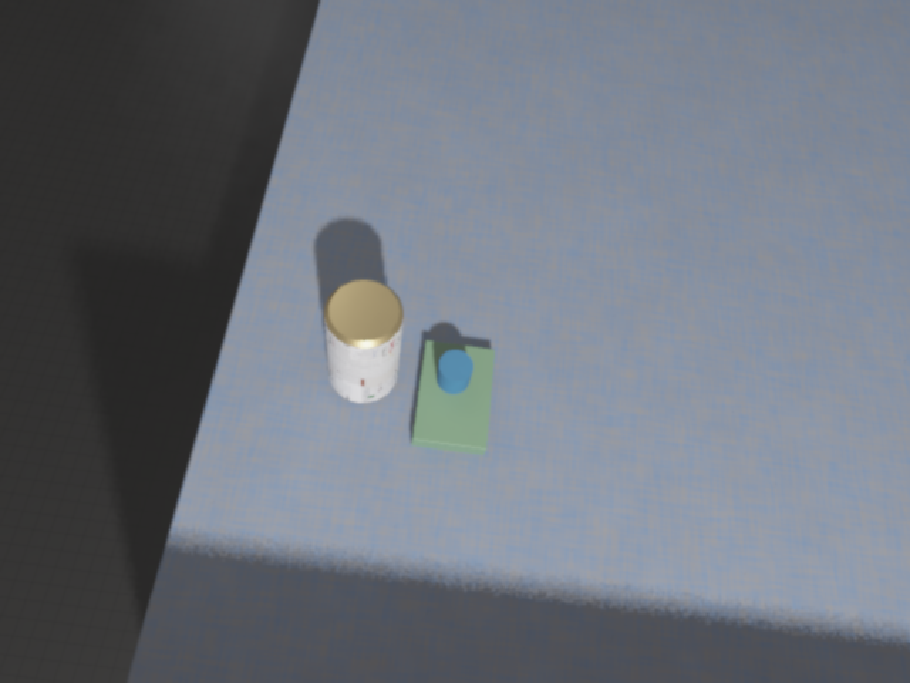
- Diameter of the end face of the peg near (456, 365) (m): 0.032
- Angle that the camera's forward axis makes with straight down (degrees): 28
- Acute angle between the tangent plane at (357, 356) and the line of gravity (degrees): 0
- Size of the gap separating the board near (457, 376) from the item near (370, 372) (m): 0.022
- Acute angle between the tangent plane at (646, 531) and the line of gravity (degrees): 90
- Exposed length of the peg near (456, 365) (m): 0.029
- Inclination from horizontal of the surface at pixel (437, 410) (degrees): 0
